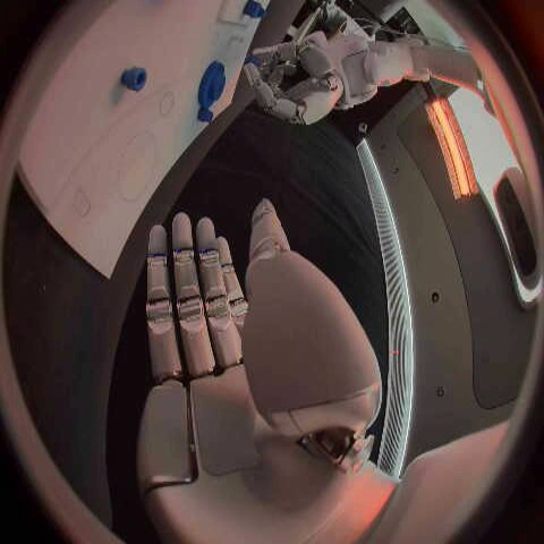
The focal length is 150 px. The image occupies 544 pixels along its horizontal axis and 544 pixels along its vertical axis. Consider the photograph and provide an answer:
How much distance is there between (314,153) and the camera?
1274 mm

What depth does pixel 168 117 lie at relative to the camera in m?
0.113

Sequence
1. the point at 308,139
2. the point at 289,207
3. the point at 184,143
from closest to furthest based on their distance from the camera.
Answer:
the point at 184,143 → the point at 289,207 → the point at 308,139

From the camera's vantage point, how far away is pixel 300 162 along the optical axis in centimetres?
113.3

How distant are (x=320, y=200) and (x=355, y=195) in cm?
67.4

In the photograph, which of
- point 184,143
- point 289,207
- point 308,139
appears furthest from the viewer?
point 308,139

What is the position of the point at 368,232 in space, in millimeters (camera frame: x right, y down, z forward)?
(1063, -321, 1403)

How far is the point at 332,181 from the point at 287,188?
606 mm

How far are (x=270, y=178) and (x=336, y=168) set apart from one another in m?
0.922

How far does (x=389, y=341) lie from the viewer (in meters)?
1.189

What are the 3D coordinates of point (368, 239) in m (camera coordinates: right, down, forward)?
(1.030, -0.255, 1.366)

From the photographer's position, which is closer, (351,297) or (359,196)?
(351,297)

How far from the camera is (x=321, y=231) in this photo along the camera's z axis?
1.038m

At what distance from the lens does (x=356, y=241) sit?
1.234 metres

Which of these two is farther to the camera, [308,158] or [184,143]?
[308,158]

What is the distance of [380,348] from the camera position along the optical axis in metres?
1.095

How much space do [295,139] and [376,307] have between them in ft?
4.689

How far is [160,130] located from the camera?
0.370 feet

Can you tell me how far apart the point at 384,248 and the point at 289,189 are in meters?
1.295

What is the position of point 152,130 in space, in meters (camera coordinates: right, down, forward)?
(-0.113, -0.110, 0.101)

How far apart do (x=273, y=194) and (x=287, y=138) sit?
0.599 metres

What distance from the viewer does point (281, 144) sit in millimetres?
1091

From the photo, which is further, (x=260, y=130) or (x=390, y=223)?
(x=390, y=223)
